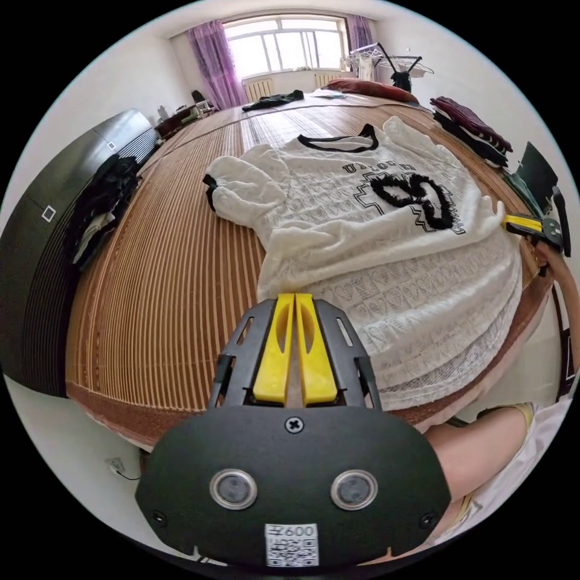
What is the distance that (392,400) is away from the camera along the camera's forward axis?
0.149 metres

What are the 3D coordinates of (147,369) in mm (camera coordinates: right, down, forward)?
(-236, 120, 200)

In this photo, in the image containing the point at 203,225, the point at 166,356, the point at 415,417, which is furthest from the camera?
the point at 203,225

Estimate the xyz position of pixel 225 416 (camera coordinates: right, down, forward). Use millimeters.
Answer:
(-23, 42, 47)

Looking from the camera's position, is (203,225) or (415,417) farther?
(203,225)

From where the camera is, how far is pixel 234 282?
24.0cm

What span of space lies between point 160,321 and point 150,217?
34.6 centimetres

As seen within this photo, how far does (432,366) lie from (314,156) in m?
0.434

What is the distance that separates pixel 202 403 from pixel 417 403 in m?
0.269

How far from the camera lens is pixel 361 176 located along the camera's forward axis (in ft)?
0.894

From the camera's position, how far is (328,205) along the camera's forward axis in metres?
0.249

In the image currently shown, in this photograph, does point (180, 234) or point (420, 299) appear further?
point (180, 234)

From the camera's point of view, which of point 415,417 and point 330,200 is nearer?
point 415,417

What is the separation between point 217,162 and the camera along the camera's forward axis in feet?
1.031

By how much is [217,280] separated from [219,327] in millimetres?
73

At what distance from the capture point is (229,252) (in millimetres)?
262

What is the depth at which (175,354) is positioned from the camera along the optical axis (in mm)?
207

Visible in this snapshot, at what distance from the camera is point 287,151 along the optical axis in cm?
32.1

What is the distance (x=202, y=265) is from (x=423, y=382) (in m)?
0.359

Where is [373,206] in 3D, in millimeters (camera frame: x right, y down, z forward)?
(134, -147, 241)

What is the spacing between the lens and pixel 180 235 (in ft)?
0.983

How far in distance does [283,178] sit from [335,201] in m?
0.129

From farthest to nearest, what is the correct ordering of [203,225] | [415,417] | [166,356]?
1. [203,225]
2. [166,356]
3. [415,417]
